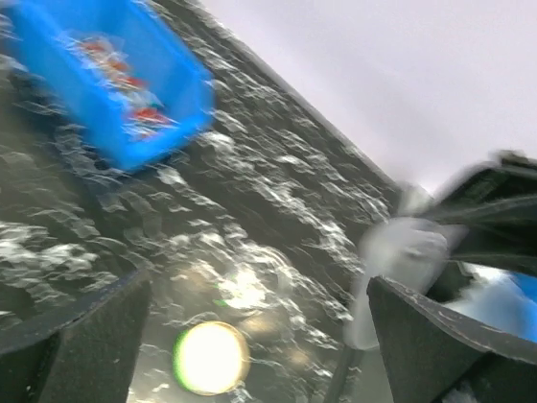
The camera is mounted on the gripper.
The breadth of the lid is about 10 centimetres.
From the viewpoint of this photo, the lid is 47 centimetres away.
